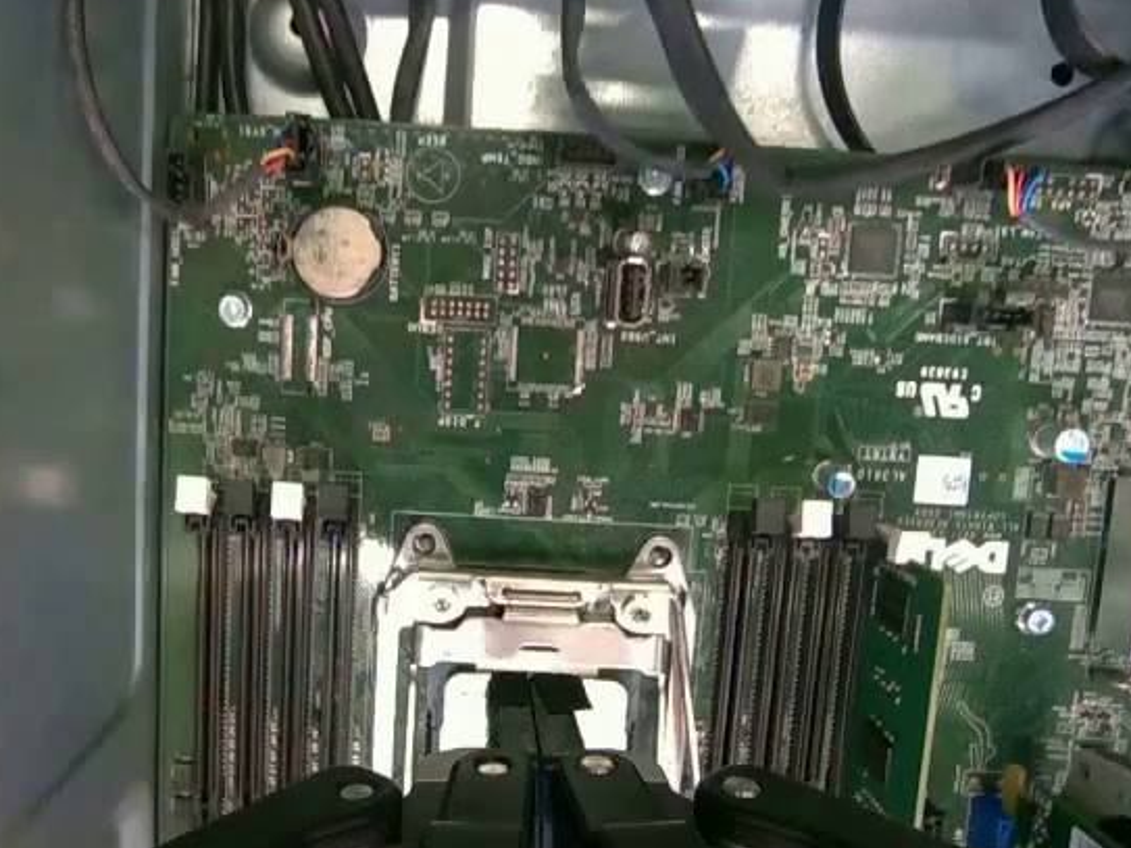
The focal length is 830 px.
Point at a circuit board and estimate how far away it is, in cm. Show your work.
Pixel: (523, 340)
Endpoints: (166, 475), (1107, 485)
Size in the image = sqrt((1107 - 166)^2 + (485 - 475)^2) = 941 px
True size: about 22.6 cm
Distance = focal length * true size / size in the image = 830 * 22.6 / 941 = 19.9 cm
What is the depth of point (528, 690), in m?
0.144
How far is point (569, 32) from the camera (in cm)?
20.0
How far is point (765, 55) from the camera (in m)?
0.200
